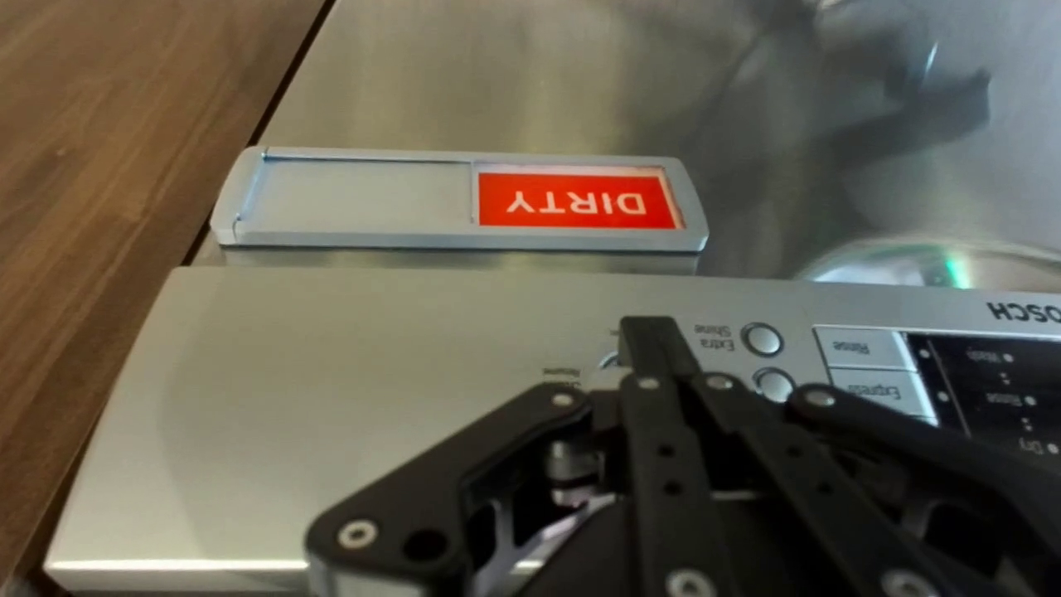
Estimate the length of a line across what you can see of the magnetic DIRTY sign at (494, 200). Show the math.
True size ≈ 18.0 cm
Edge pixels: (218, 196), (701, 204)
Size in the image = sqrt((701 - 218)^2 + (204 - 196)^2) = 483 px
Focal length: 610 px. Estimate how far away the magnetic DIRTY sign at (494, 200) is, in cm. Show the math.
Distance = focal length * true size / size in the image = 610 * 18.0 / 483 = 22.7 cm
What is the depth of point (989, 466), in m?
0.100
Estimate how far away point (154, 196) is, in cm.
25.0
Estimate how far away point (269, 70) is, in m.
0.322
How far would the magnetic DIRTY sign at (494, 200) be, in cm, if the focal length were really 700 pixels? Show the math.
Distance = focal length * true size / size in the image = 700 * 18.0 / 483 = 26.1 cm
